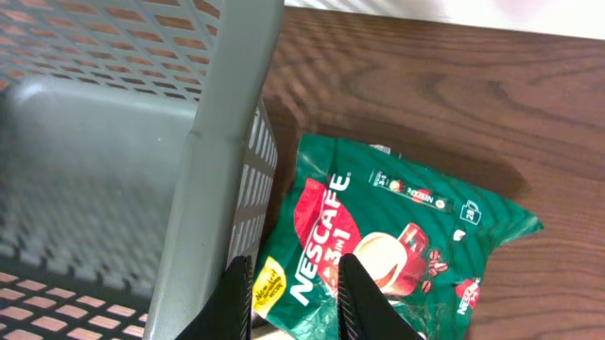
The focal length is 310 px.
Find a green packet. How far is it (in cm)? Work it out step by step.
Position in the image: (374, 207)
Opposite edges: (278, 220), (479, 293)
Span in the image = sqrt((479 - 278)**2 + (293 - 220)**2) = 214 px
Real span ~ 20.9 cm
Distance = focal length * real span / span in the image = 310 * 20.9 / 214 = 30.3 cm
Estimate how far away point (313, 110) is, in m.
0.372
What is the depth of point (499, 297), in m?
0.323
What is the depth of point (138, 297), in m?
0.334
